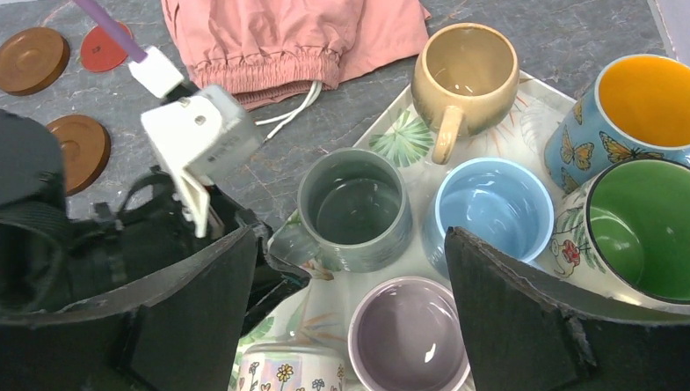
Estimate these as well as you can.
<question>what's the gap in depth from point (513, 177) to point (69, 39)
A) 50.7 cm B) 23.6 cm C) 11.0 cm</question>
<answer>B)</answer>
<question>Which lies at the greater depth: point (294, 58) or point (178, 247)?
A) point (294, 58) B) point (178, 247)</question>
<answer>A)</answer>
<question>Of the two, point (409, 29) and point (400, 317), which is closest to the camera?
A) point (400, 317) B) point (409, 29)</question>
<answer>A)</answer>
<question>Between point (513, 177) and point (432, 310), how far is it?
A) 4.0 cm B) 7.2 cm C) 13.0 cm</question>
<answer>C)</answer>
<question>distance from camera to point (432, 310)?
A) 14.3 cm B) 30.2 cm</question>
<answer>B)</answer>
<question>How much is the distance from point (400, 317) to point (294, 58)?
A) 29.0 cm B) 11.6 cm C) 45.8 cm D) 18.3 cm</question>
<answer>A)</answer>
